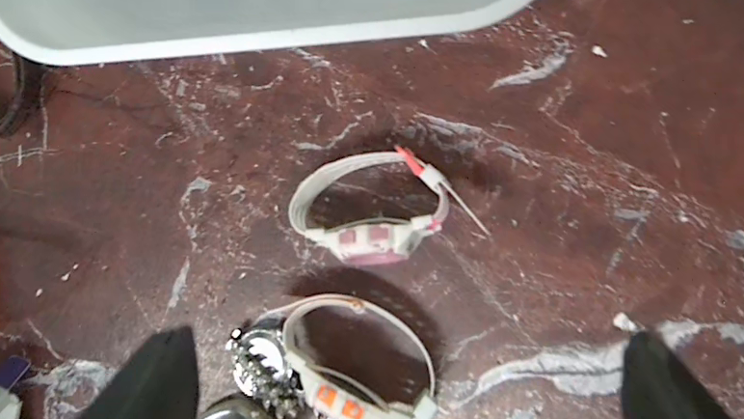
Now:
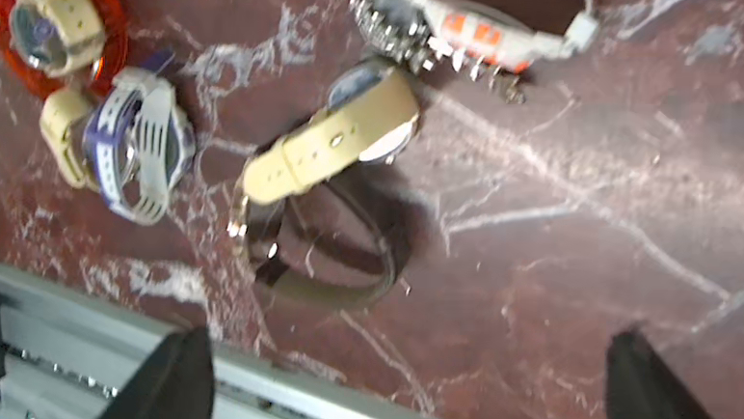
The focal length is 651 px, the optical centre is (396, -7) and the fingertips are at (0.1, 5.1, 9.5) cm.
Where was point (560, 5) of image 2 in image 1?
[407, 371]
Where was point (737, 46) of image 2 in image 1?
out of view
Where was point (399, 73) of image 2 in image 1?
out of view
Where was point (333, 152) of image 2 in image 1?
out of view
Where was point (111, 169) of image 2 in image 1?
out of view
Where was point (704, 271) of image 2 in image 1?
out of view
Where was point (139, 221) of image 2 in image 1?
out of view
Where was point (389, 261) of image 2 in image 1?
out of view
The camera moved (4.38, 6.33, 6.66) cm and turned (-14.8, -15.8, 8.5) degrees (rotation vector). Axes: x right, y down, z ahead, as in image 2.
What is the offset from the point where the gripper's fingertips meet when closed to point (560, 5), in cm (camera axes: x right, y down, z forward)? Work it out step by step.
Match in image 1: (407, 371)
Lens distortion: small, but non-square pixels can throw off triangulation
Depth by eye: about 22.0 cm
Right of the camera = (x - centre x) * depth / focal length = (560 - 396) * 22.0 / 651 = 5.5 cm
Down from the camera = (y - centre y) * depth / focal length = (5 - (-7)) * 22.0 / 651 = 0.4 cm
From the fingertips = (right, down, depth) - fingertips = (5.5, 0.4, 22.0) - (0.1, 5.1, 9.5) = (5.4, -4.7, 12.5) cm
Would closing now pinch that exact spot? no
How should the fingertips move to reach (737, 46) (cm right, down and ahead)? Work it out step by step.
Match in image 1: out of view, so can't triangulate
Depth by eye: about 19.7 cm
Right of the camera = (x - centre x) * depth / focal length = (737 - 396) * 19.7 / 651 = 10.3 cm
Down from the camera = (y - centre y) * depth / focal length = (46 - (-7)) * 19.7 / 651 = 1.6 cm
From the fingertips = (right, down, depth) - fingertips = (10.3, 1.6, 19.7) - (0.1, 5.1, 9.5) = (10.2, -3.5, 10.2) cm
Would closing now pinch that exact spot? no
